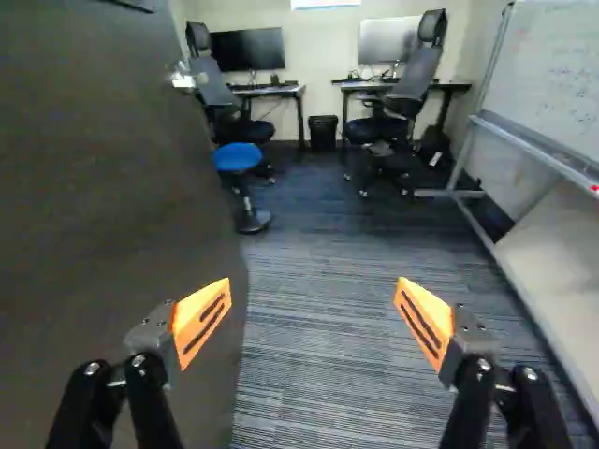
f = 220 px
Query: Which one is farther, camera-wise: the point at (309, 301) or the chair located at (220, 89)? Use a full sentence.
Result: Looking at the point at (309, 301) and the chair located at (220, 89), the one further back is the chair located at (220, 89).
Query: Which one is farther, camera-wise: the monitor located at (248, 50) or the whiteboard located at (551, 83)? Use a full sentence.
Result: Looking at the monitor located at (248, 50) and the whiteboard located at (551, 83), the one further back is the monitor.
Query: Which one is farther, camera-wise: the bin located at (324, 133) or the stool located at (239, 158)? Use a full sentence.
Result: Looking at the bin located at (324, 133) and the stool located at (239, 158), the one further back is the bin.
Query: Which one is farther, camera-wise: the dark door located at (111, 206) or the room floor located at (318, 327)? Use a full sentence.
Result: Looking at the dark door located at (111, 206) and the room floor located at (318, 327), the one further back is the room floor.
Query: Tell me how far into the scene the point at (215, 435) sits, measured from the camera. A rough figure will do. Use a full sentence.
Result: The point at (215, 435) lies at roughly 66 cm from the camera.
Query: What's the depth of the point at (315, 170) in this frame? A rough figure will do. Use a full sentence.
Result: From the lens, the point at (315, 170) is about 252 cm away.
